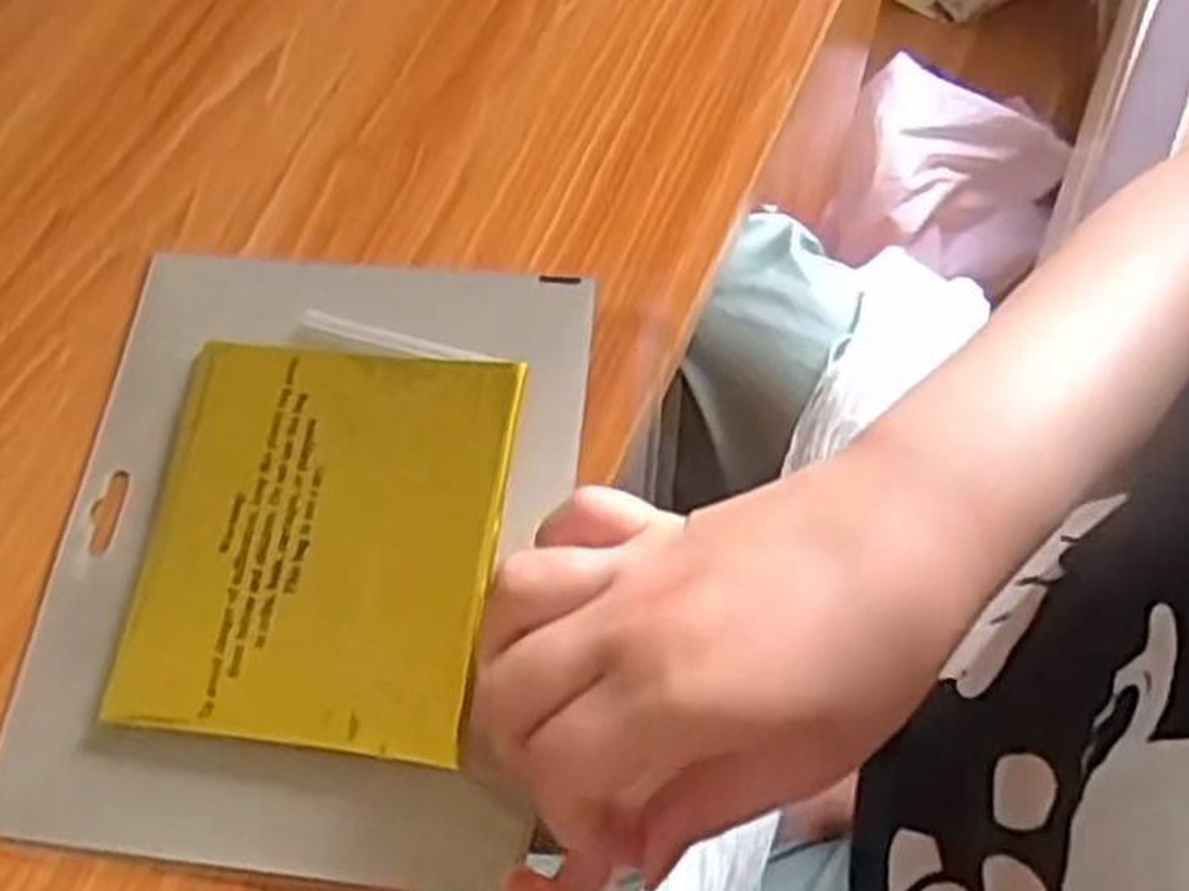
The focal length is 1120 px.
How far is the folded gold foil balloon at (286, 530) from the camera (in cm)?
35.2
